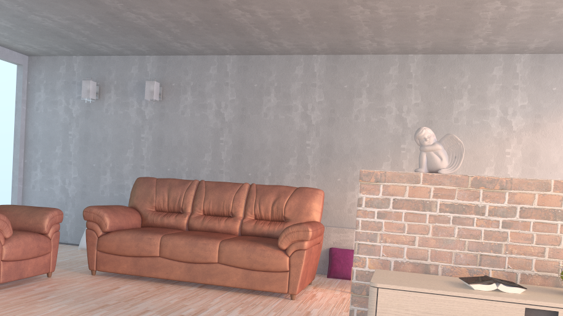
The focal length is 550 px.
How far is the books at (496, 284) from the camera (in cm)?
210.9
